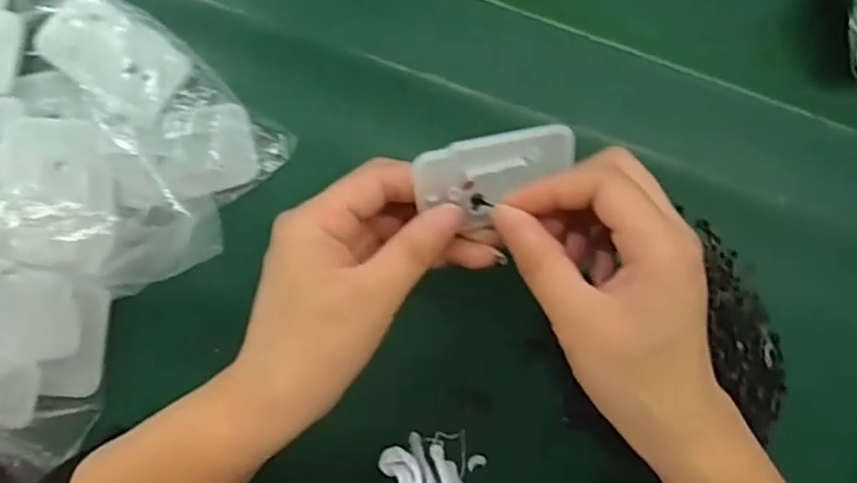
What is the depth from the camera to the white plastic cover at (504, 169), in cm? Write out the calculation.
Edge pixels: (414, 191), (575, 161)
Real size across the line of sight ~ 7.0 cm
Size in pixels = sqrt((575 - 414)**2 + (191 - 161)**2) = 164 px
Focal length ~ 660 px
Distance from the camera = focal length * real size / size in pixels = 660 * 7.0 / 164 = 28.2 cm
